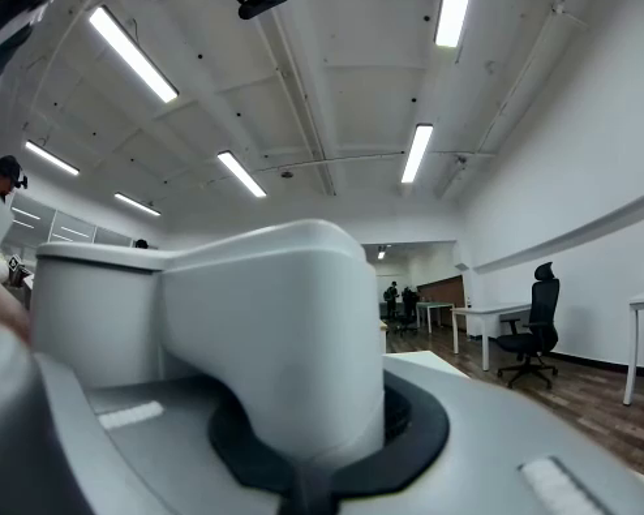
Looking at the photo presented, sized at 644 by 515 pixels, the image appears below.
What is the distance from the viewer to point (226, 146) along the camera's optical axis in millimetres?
3002

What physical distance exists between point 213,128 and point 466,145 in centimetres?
393.3

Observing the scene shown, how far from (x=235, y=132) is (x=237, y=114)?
0.29 m

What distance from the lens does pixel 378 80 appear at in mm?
1714

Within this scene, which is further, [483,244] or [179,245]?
[179,245]

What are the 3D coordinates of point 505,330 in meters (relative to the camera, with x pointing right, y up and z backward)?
(2.788, -1.154, -2.211)

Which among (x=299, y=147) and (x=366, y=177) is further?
(x=366, y=177)

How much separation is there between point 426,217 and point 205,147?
443.7 centimetres

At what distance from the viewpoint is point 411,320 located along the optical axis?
4.44 meters

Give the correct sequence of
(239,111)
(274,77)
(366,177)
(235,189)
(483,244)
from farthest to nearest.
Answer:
(235,189)
(366,177)
(483,244)
(239,111)
(274,77)

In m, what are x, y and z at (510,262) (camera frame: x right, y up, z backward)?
(2.756, -0.091, -2.173)

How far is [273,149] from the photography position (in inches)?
121.67

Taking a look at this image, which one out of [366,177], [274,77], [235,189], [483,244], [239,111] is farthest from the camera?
[235,189]

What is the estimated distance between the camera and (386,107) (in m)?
2.08

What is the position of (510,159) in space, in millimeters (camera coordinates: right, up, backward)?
(2508, 1322, -1802)

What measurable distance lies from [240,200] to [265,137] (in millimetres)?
2143

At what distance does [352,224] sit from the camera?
397.5cm

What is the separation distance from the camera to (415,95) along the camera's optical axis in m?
1.81

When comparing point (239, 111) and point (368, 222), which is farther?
point (368, 222)

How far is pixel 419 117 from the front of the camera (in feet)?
6.83

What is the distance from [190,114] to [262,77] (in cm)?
132.2

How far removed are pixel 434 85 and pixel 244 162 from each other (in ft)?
10.31

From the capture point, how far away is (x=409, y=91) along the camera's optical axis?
1.78 m
